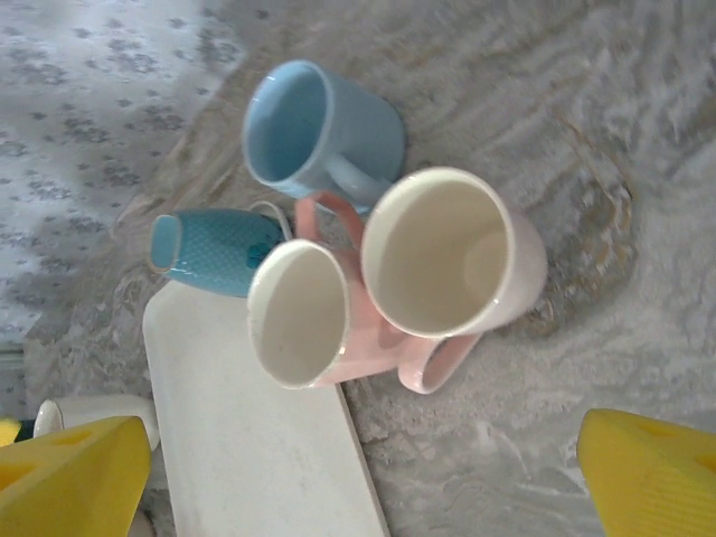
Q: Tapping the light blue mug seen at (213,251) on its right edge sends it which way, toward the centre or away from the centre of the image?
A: Away from the centre.
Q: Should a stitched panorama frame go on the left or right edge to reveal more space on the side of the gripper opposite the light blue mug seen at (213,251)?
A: Right.
